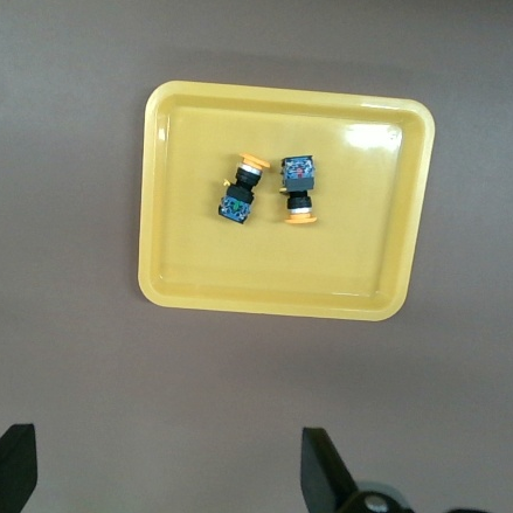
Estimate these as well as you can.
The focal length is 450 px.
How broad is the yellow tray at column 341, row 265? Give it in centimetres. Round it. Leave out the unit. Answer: 33
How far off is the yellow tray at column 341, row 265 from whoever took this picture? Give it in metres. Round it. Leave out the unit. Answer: 0.58
